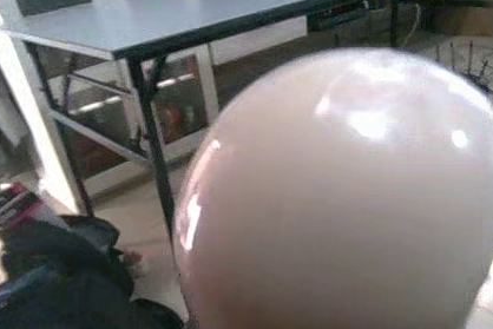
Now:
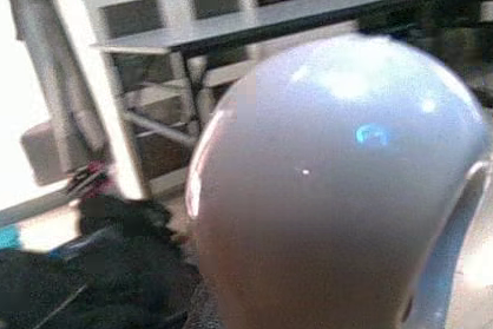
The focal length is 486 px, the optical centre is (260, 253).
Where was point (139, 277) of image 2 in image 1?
out of view
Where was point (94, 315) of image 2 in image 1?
out of view
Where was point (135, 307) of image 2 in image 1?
out of view
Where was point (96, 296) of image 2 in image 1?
out of view
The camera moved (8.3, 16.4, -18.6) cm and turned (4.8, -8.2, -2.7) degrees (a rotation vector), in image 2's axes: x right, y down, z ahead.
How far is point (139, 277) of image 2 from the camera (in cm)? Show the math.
Same point in image 1: out of view, so can't triangulate
Depth by eye: about 100.0 cm
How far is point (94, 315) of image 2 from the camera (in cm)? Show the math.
Same point in image 1: out of view, so can't triangulate
Depth by eye: about 86.2 cm
